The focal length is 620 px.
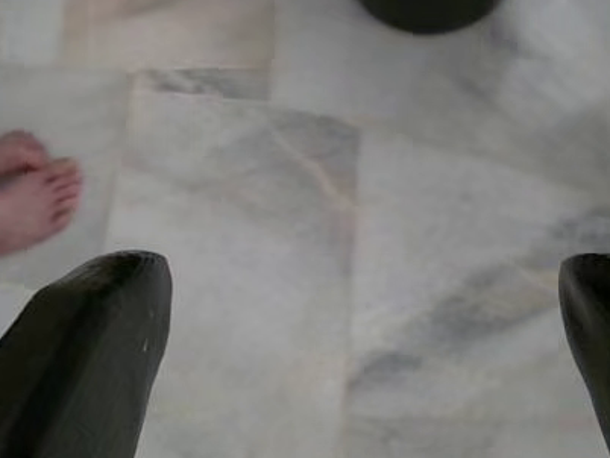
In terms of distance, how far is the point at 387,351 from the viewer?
71.6cm

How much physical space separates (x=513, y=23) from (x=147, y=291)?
0.866 meters

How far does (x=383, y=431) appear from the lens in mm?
692

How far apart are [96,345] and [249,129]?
77.0 centimetres

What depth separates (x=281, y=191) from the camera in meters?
0.793

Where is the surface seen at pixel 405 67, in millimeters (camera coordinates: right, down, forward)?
(138, -221, 833)

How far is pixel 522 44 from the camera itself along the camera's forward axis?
0.833m

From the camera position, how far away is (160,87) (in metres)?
0.861

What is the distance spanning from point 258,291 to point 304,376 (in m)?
0.117

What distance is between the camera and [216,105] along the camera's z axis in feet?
2.758

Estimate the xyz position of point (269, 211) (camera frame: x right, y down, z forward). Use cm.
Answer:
(-4.5, -2.2, 78.6)

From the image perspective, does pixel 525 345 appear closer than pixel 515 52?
Yes

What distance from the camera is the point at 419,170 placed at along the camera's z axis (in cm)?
78.2

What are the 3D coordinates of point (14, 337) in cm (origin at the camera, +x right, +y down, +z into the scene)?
(-3.3, 1.2, 7.0)

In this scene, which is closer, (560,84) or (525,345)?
(525,345)

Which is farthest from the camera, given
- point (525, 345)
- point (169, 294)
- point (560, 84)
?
point (560, 84)

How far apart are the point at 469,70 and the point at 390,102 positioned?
4.67 inches

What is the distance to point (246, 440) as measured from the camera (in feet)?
2.325

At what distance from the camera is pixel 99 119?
861 millimetres

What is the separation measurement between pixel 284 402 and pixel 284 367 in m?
0.040

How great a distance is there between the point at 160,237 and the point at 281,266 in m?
0.165

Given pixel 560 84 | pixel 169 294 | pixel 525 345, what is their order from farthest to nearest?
1. pixel 560 84
2. pixel 525 345
3. pixel 169 294
